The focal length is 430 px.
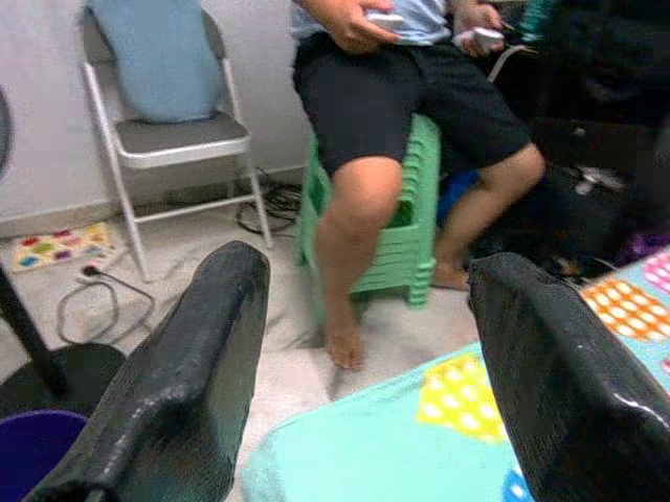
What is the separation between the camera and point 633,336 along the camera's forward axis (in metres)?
0.590

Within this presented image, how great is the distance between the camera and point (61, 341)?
3.588 ft

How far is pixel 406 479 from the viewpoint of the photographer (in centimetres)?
40.6

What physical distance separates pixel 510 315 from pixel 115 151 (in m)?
1.305

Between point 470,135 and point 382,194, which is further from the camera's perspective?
point 470,135

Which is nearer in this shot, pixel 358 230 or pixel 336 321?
pixel 358 230

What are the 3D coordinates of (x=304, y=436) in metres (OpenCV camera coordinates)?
(-0.028, 0.191, 0.433)

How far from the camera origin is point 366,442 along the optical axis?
43.1 cm

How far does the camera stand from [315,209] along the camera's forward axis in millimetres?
1098

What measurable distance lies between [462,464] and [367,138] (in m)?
0.546

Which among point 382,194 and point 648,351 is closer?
point 648,351

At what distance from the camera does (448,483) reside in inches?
15.93

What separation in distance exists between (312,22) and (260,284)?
36.18 inches

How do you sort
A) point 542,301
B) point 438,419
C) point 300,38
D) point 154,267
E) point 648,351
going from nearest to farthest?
point 542,301 < point 438,419 < point 648,351 < point 300,38 < point 154,267

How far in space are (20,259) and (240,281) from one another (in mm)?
1567

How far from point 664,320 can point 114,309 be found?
1.228 meters

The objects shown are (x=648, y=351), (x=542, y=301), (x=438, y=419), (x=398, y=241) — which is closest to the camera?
(x=542, y=301)

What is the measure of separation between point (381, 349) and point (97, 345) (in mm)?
715

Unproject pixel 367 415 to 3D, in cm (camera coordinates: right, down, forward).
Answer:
(3.8, 17.8, 45.5)

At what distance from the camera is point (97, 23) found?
3.814 feet

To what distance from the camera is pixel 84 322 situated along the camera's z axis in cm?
114.5

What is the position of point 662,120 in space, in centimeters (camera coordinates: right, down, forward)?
(67.6, -26.2, 87.1)

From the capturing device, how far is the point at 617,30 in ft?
2.896
